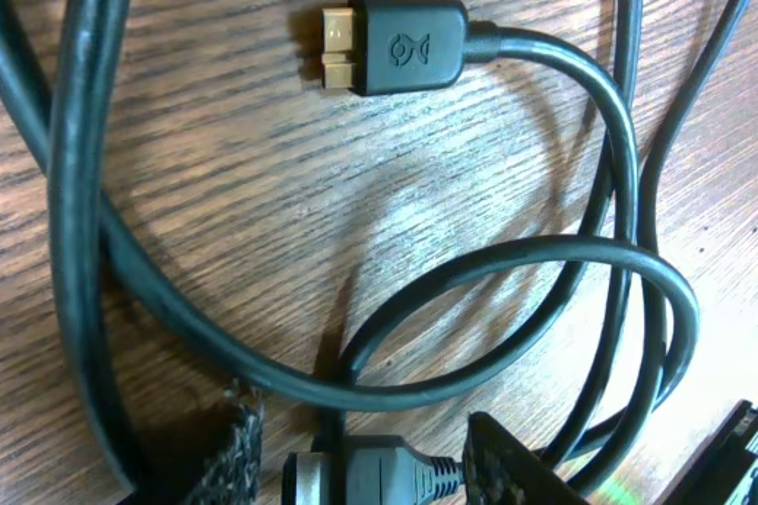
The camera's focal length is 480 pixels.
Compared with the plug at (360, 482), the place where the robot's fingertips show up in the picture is higher.
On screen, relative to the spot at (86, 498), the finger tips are higher.
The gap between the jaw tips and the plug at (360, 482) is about 10 mm.
